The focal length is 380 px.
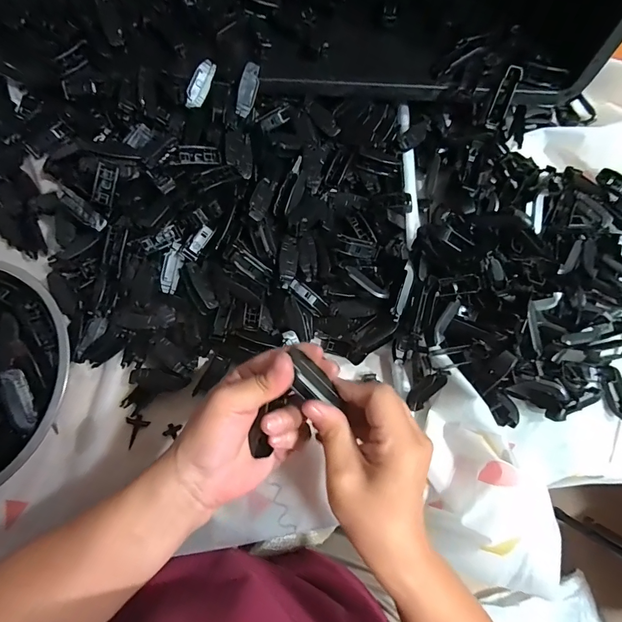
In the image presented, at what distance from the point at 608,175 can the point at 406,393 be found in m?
0.33

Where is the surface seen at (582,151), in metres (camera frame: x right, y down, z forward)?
(0.301, -0.177, 0.421)

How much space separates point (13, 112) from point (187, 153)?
225 mm

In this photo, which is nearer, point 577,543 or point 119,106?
point 119,106

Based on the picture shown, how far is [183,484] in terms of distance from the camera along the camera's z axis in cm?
24.2

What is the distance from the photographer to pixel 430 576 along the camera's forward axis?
232 mm

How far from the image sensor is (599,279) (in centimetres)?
38.1

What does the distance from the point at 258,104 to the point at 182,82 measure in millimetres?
84

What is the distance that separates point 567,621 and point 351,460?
3.174ft

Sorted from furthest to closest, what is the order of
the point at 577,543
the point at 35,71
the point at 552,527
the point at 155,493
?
the point at 577,543, the point at 35,71, the point at 552,527, the point at 155,493

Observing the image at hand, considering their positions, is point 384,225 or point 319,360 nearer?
point 319,360

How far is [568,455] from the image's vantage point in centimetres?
36.3

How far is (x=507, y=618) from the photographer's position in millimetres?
819

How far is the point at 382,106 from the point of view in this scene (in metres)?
0.41

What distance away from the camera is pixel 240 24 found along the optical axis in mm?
392

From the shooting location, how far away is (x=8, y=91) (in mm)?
419

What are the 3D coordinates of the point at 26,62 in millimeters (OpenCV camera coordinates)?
(-281, -246, 375)

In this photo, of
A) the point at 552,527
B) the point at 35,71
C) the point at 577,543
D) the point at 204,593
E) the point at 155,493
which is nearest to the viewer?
the point at 155,493

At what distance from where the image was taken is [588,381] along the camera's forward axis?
0.36 m

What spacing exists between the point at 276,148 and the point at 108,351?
256 mm

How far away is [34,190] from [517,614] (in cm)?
115.6

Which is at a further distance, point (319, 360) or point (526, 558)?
point (526, 558)

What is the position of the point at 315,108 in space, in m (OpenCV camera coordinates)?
(0.005, -0.215, 0.403)
